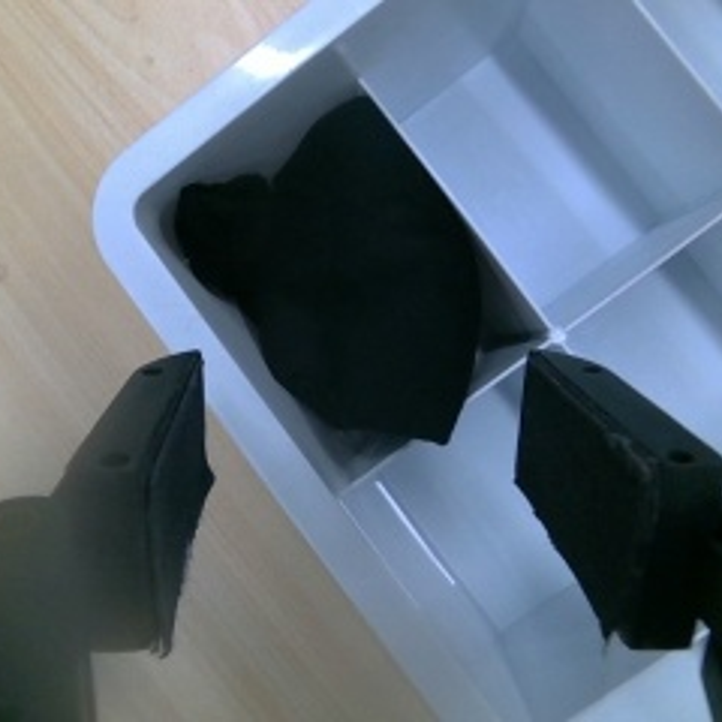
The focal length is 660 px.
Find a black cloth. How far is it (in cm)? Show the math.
Location: (335, 248)
Opposite edges: (274, 175), (458, 414)
Size in pixels = sqrt((458 - 274)**2 + (414 - 175)**2) = 302 px
Real size ~ 7.4 cm
Distance from the camera = focal length * real size / size in pixels = 660 * 7.4 / 302 = 16.2 cm
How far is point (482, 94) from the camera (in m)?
0.20
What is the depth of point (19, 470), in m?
0.22
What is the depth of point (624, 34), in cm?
15.4
